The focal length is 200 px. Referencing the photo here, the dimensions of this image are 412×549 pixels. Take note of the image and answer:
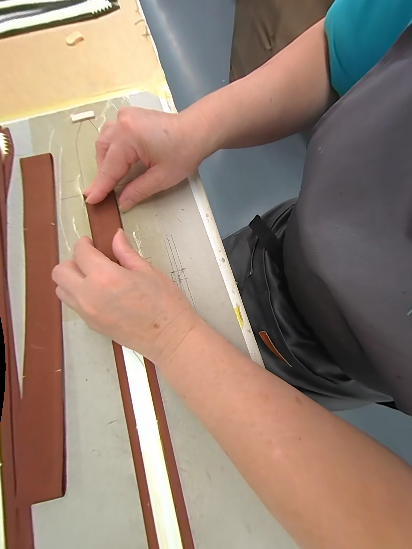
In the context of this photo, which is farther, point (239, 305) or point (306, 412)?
point (239, 305)

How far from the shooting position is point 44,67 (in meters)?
0.29

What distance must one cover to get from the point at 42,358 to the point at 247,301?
0.951ft

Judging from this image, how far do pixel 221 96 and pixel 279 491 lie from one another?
12.86 inches

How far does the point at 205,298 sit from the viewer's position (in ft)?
0.68

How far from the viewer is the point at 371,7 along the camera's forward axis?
181 mm

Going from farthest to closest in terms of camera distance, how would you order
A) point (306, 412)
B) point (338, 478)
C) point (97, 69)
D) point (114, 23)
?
point (114, 23) > point (97, 69) > point (306, 412) > point (338, 478)

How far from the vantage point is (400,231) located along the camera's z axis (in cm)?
14.3

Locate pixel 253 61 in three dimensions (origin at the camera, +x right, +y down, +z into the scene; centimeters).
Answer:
(23.6, -105.5, 104.7)

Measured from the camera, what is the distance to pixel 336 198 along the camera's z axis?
0.17m

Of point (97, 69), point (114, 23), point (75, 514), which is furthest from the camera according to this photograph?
point (114, 23)

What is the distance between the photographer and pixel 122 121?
17.8cm

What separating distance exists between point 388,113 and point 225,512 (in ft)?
1.08

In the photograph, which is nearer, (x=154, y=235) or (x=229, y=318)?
(x=229, y=318)

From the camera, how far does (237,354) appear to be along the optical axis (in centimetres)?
15.5

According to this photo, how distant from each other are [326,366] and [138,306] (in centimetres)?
28.0

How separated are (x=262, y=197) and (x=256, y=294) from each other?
2.418ft

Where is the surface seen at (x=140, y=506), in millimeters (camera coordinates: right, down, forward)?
(-57, 203, 160)

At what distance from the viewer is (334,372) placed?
0.28 meters

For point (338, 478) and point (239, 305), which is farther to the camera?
point (239, 305)

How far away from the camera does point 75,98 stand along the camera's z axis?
28.2 centimetres

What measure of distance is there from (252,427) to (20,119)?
0.44 m

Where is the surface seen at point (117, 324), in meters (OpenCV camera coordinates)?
(-0.069, 0.039, 0.150)
